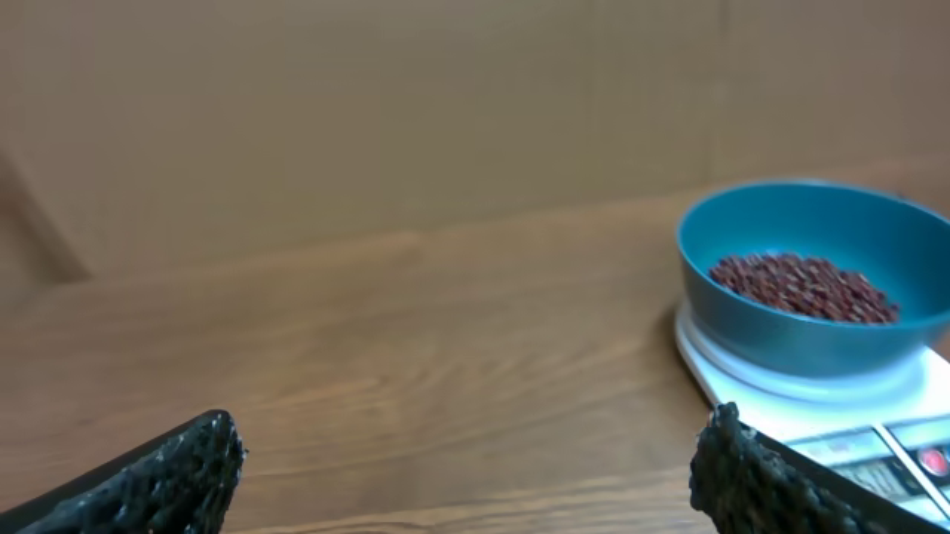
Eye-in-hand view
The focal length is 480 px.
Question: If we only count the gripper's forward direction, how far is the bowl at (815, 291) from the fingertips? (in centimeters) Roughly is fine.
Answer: Estimated 22 cm.

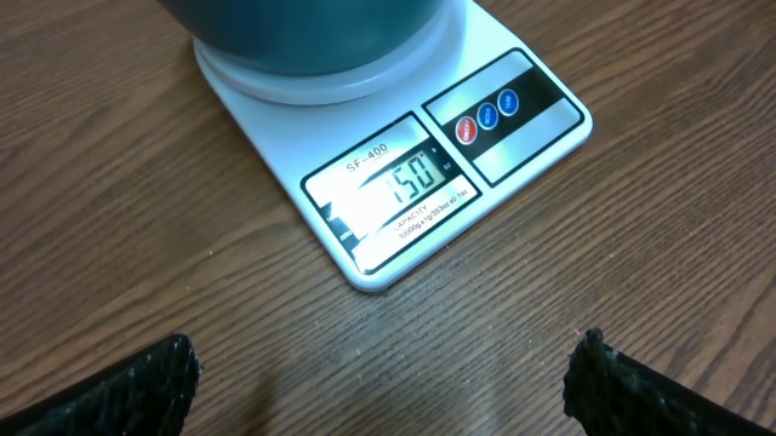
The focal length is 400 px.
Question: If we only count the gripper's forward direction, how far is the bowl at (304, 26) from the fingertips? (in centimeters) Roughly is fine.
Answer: Estimated 9 cm.

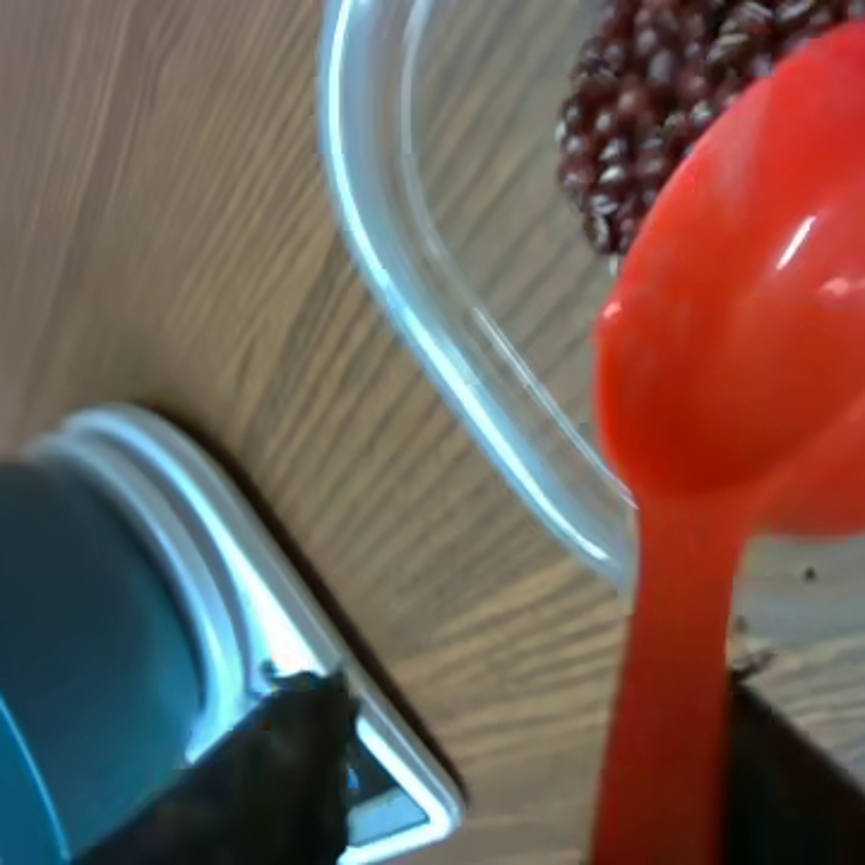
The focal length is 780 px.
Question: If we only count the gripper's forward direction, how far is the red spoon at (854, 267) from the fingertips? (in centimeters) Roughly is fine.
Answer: Estimated 2 cm.

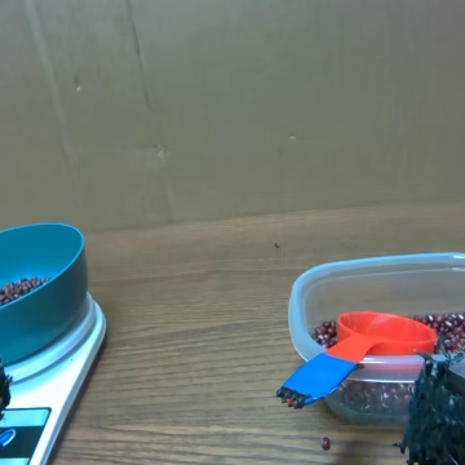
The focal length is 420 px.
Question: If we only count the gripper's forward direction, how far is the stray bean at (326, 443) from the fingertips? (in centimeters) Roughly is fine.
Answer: Estimated 12 cm.

